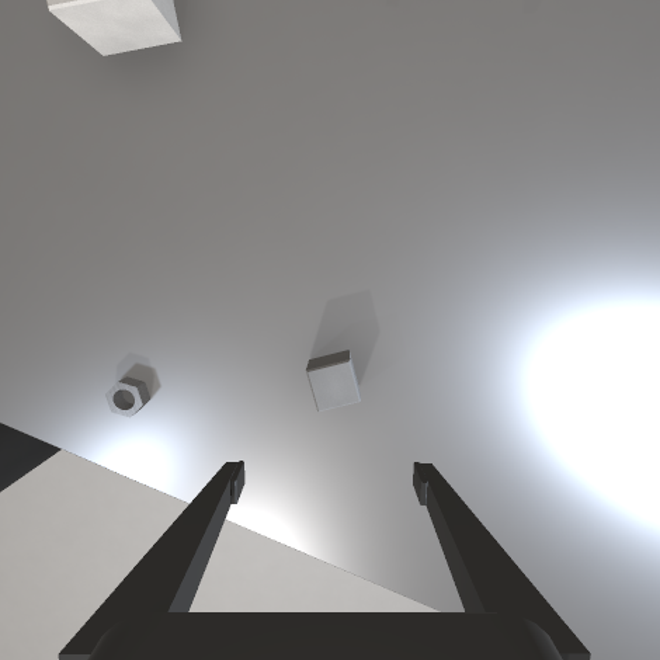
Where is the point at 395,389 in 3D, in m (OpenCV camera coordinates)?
(0.051, 0.047, 0.317)

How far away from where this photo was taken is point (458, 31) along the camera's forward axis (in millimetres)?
271

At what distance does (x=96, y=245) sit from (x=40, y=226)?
0.042m

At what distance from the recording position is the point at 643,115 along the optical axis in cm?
27.7

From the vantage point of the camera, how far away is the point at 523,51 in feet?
0.891

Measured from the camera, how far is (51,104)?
0.286 m

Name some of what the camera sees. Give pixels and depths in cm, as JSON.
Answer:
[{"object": "nut", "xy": [121, 402], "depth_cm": 31.9}, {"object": "cube", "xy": [333, 381], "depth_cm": 28.4}]

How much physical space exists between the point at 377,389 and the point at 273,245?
0.137 m

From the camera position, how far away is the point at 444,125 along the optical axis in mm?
281

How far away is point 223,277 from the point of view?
30.5 centimetres

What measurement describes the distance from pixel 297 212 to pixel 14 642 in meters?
2.046

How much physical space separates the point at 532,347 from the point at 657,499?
17.3cm

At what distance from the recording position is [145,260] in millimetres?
304

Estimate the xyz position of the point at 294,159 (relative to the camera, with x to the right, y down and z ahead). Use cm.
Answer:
(-2.5, -12.1, 28.8)

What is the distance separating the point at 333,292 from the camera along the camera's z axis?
1.000 ft
